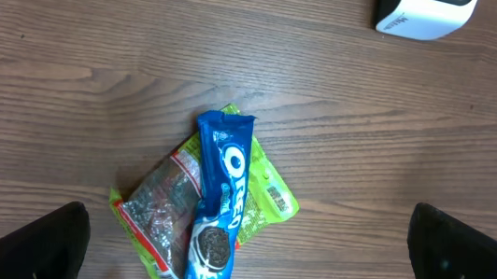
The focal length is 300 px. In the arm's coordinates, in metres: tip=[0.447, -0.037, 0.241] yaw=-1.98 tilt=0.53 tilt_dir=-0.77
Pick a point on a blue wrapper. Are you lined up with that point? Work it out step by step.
Blue wrapper: at (225, 129)
Where the gripper would land: (201, 155)
Offset right in the picture ≈ 0.022 m
Offset up in the picture ≈ 0.026 m
Picture right, in the arm's axes = (cos(yaw), sin(yaw)) = (cos(-1.98), sin(-1.98)) = (-0.398, -0.917)
Picture up, in the arm's axes = (-sin(yaw), cos(yaw)) = (0.917, -0.398)
Move = offset right · picture right + offset up · picture up = 0.022 · (-0.398, -0.917) + 0.026 · (0.917, -0.398) = (0.015, -0.031) m
Goal = tip + move = (0.447, -0.037) + (0.015, -0.031) = (0.462, -0.068) m
Distance to move = √(0.015² + (-0.031)²) = 0.034 m
Lined up (within 0.02 m)? 0.034 ≥ 0.02, so no
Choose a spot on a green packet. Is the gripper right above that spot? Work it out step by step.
Green packet: at (156, 214)
Where the gripper would land: (201, 155)
Offset right in the picture ≈ -0.042 m
Offset up in the picture ≈ -0.059 m
Picture right, in the arm's axes = (cos(yaw), sin(yaw)) = (cos(-1.98), sin(-1.98)) = (-0.398, -0.917)
Picture up, in the arm's axes = (-sin(yaw), cos(yaw)) = (0.917, -0.398)
Move = offset right · picture right + offset up · picture up = -0.042 · (-0.398, -0.917) + (-0.059) · (0.917, -0.398) = (-0.037, 0.062) m
Goal = tip + move = (0.447, -0.037) + (-0.037, 0.062) = (0.410, 0.025) m
Distance to move = √((-0.037)² + 0.062²) = 0.072 m
Lined up (within 0.02 m)? 0.072 ≥ 0.02, so no
